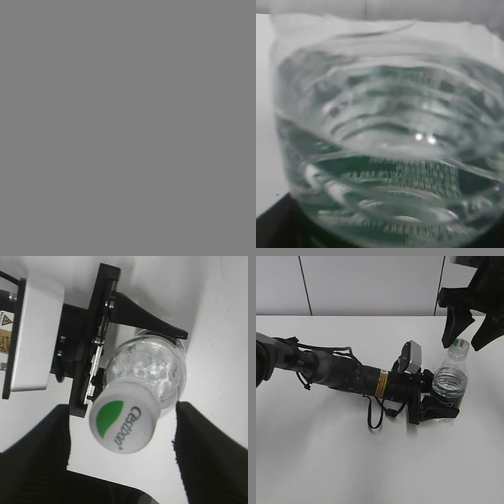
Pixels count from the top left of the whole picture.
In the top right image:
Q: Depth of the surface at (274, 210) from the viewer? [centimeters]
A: Roughly 9.2 centimeters.
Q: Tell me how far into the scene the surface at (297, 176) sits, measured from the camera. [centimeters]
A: About 18.3 centimeters from the camera.
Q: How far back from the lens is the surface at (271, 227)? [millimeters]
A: Depth: 83 millimeters.
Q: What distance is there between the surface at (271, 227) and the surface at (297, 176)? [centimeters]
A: Around 10.2 centimeters.
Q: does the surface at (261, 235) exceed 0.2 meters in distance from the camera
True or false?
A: false
